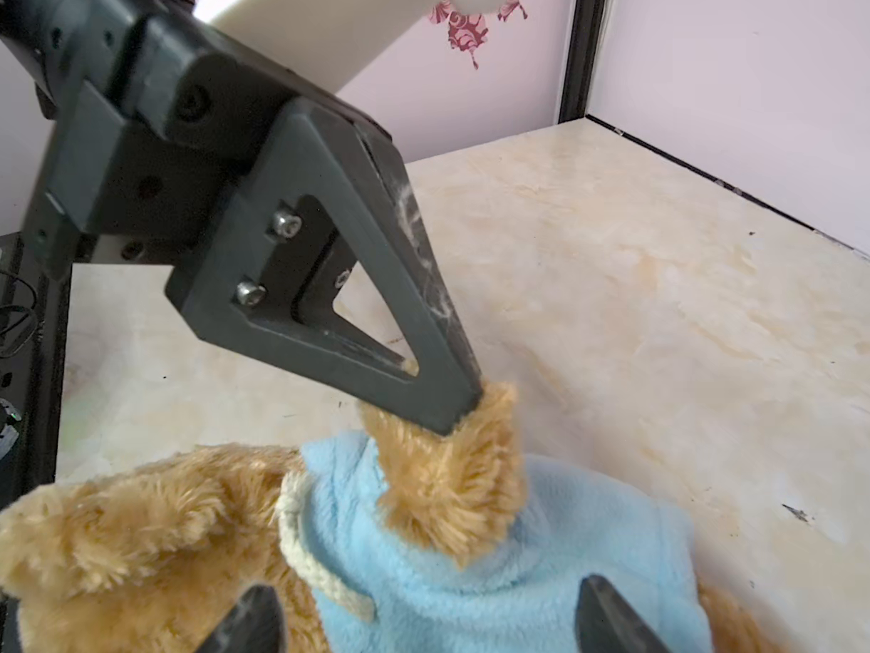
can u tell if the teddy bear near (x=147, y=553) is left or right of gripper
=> Left.
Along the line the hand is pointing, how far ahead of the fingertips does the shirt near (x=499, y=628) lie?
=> 1.8 cm.
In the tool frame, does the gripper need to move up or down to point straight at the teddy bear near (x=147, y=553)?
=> Down.
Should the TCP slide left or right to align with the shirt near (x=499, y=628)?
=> Right.
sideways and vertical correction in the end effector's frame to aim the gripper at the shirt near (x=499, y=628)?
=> Right: 2.1 cm, then down: 3.5 cm.
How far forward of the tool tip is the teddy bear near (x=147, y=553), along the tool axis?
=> 4.5 cm.
